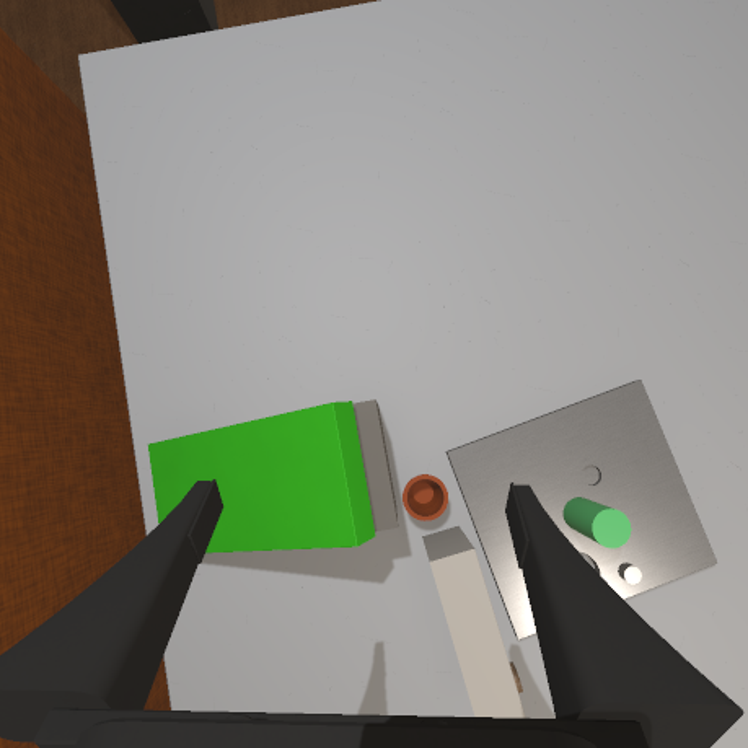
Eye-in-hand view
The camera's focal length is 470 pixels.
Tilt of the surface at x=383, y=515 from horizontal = 0 deg
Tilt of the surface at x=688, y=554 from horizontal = 0 deg
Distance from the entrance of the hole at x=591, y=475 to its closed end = 6mm
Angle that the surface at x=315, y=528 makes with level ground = 29 deg
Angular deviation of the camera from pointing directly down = 7 deg
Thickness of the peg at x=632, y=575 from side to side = 17mm
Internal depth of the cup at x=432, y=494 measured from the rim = 32mm
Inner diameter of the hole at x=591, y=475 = 21mm
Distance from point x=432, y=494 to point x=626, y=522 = 182mm
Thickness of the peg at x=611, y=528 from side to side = 34mm
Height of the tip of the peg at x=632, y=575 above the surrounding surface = 13mm
